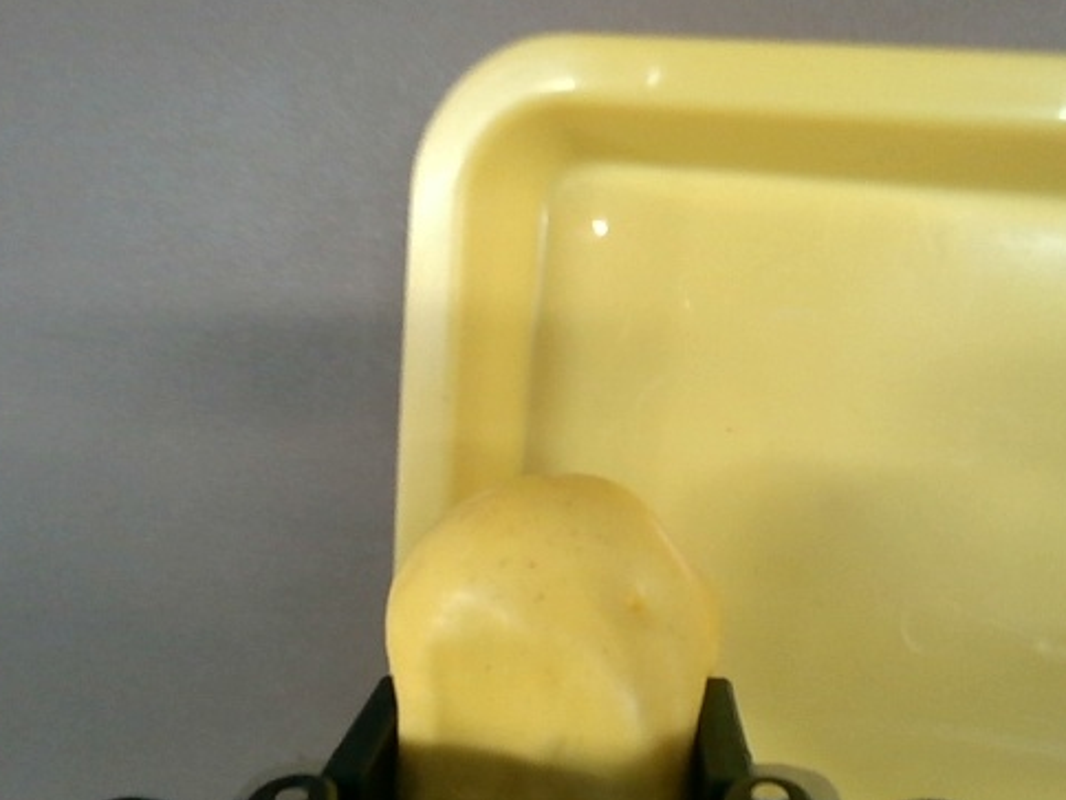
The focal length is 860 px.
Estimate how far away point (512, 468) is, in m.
0.24
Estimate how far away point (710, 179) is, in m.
0.21
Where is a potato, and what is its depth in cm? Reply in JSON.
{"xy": [549, 671], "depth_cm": 12.5}
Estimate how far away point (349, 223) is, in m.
0.24
